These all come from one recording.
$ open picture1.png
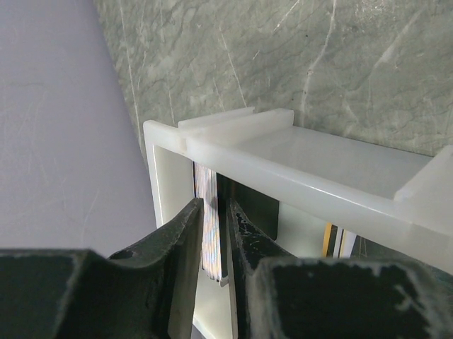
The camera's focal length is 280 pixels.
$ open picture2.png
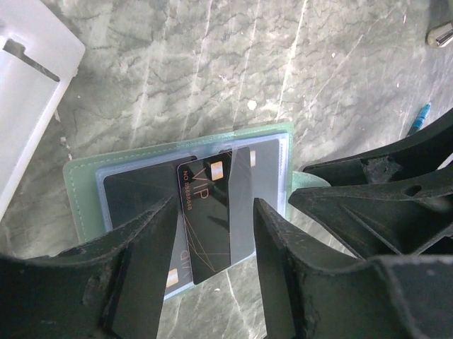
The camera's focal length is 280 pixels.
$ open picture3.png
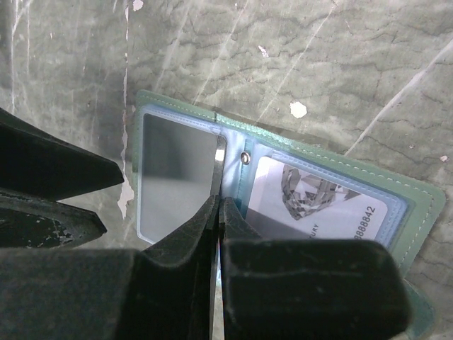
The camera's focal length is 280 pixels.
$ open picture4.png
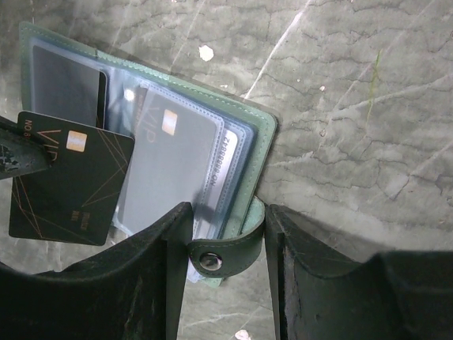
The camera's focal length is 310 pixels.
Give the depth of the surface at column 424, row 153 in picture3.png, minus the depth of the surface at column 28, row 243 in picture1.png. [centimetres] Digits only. -18.6
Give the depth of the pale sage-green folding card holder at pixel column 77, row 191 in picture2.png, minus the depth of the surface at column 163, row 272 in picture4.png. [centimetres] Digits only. 4.3
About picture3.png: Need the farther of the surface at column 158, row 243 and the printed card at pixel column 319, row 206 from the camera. printed card at pixel column 319, row 206
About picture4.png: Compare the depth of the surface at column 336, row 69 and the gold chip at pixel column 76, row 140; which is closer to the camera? surface at column 336, row 69
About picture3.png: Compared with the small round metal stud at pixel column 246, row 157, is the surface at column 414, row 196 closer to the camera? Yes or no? Yes
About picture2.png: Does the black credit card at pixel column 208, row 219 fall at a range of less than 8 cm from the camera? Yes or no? No
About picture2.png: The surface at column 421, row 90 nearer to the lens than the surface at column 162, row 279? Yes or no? No
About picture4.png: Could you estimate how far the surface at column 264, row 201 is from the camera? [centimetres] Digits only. 15.1
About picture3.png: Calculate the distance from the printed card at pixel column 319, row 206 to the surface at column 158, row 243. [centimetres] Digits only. 6.9
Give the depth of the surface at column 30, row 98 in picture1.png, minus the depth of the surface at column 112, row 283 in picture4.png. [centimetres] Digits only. 23.7
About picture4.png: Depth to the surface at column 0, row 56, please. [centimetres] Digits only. 20.7
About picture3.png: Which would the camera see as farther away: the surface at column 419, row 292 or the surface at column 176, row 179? surface at column 176, row 179
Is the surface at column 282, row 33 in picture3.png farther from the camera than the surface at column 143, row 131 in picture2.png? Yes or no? No
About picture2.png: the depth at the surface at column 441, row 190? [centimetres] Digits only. 13.9
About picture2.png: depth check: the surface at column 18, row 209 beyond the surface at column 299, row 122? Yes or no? No
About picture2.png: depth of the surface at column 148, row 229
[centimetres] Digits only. 9.8
